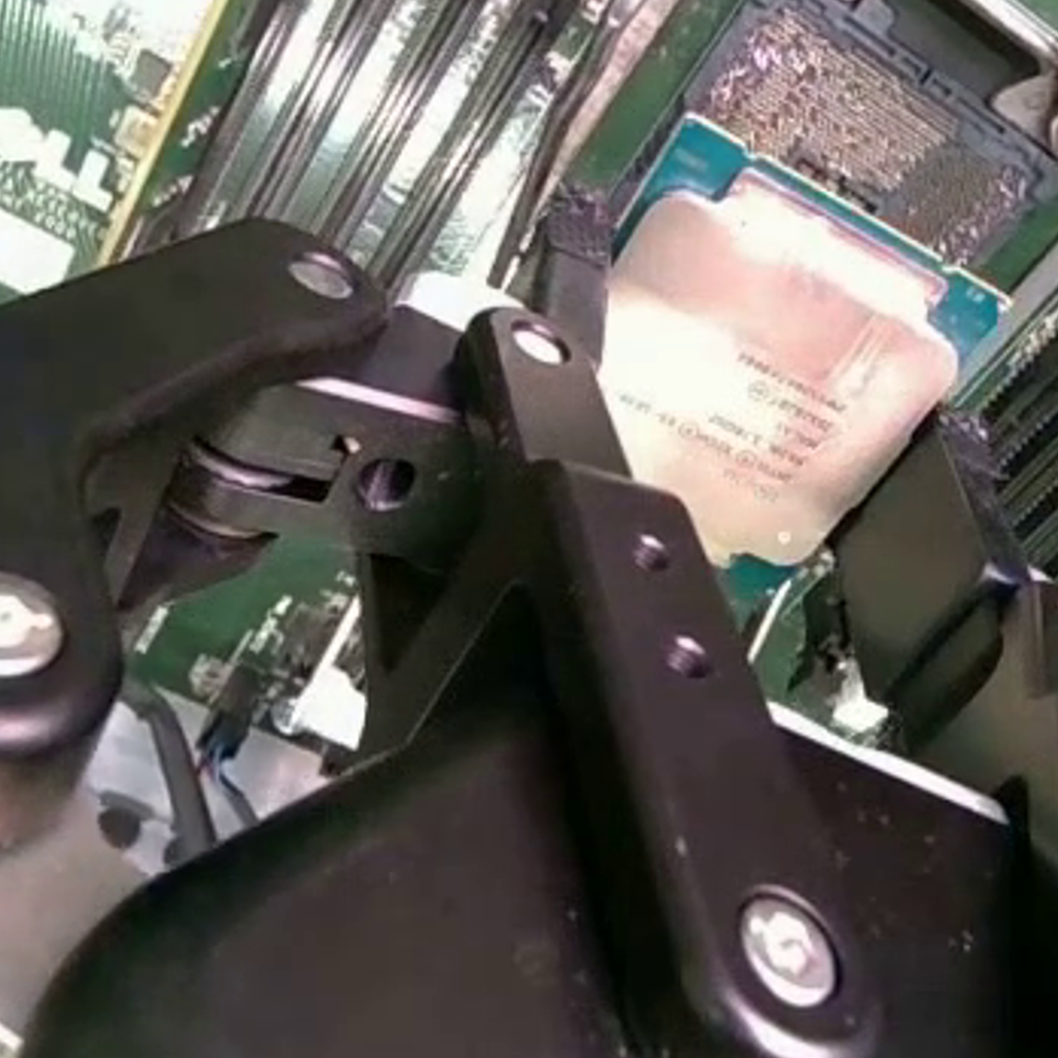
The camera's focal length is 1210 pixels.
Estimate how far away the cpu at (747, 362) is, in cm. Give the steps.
Actual span ≈ 4.2 cm
Opposite edges: (608, 277), (899, 454)
Apparent span = √((899 - 608)² + (454 - 277)²) = 341 px
Depth = focal length · actual span / apparent span = 1210 · 4.2 / 341 = 14.9 cm
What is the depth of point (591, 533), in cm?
8.4
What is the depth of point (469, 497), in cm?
10.9
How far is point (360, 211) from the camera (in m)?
0.17
